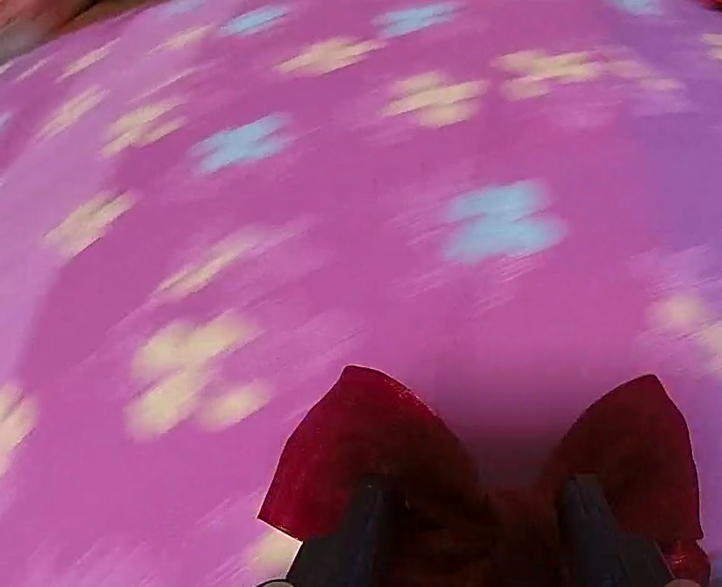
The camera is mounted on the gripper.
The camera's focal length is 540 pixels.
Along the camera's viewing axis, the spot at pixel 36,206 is 26 centimeters out.
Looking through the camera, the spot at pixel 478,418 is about 14 centimeters away.
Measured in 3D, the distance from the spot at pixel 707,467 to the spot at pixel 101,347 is 21 centimeters.
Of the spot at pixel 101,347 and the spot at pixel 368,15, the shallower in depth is the spot at pixel 101,347.
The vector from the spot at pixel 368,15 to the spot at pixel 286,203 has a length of 17 centimeters.
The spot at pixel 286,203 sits 21 centimeters from the camera.
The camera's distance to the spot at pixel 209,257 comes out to 20 centimeters.
